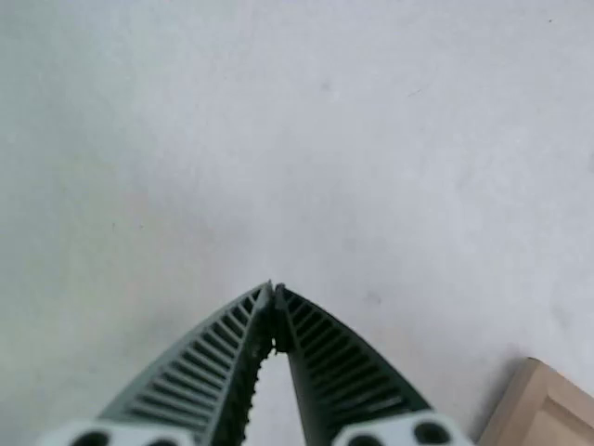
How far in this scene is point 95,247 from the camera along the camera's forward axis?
14.9 cm

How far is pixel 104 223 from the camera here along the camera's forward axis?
0.15m

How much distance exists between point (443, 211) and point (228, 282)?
8.7cm

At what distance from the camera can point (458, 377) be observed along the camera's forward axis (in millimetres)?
157

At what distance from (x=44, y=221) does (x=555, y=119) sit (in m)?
0.20

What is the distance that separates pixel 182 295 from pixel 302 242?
47 mm

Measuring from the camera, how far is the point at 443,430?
7.4 cm

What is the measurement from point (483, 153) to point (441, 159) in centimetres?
1.8

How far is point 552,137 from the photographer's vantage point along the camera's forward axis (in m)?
0.17

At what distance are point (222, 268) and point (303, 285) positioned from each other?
0.03 meters

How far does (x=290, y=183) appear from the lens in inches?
6.27

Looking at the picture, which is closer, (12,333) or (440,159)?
(12,333)

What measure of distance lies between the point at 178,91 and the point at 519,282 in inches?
5.91

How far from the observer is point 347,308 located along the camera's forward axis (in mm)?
156

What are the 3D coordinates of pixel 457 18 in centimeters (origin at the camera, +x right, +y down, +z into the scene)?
(6.7, -8.5, 17.5)

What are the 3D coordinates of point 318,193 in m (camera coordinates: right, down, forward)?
(0.008, -0.011, 0.160)

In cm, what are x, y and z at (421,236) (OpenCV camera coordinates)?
(4.8, 0.5, 16.2)

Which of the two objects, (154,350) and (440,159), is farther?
(440,159)

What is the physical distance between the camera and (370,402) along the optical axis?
0.274ft

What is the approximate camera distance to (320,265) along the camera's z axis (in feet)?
0.51
